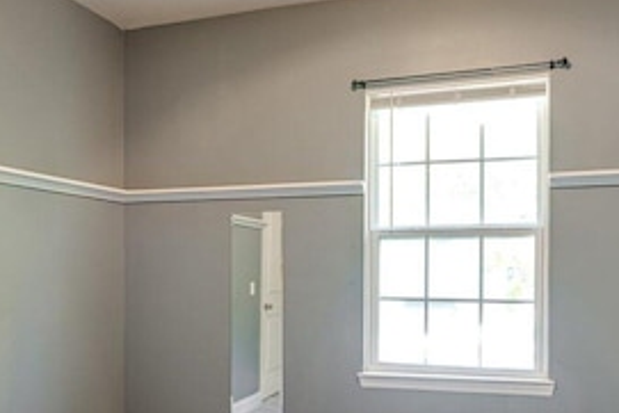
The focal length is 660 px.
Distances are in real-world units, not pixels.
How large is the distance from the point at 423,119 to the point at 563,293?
1.14 m

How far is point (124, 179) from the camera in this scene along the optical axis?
406 cm

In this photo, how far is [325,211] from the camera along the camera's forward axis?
3672 mm

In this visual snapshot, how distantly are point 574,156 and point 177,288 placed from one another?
2269mm

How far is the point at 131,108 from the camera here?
4.07 metres

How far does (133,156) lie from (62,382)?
142cm

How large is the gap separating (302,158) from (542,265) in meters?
1.37

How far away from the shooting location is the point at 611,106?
10.9 ft

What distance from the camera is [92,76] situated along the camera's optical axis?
3.81 metres

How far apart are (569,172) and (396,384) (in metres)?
1.37

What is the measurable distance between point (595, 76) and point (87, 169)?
2.67 metres

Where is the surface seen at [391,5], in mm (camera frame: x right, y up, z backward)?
(420, 1039, -3672)

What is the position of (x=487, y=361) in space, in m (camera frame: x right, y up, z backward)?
(0.90, -0.81, -3.39)

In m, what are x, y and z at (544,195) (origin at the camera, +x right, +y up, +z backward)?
(1.15, 0.04, -3.37)

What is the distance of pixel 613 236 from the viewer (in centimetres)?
325

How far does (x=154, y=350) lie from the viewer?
12.8 ft

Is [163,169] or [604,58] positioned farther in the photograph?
[163,169]

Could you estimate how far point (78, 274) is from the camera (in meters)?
3.58

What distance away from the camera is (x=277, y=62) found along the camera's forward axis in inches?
151

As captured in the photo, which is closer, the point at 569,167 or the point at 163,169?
the point at 569,167
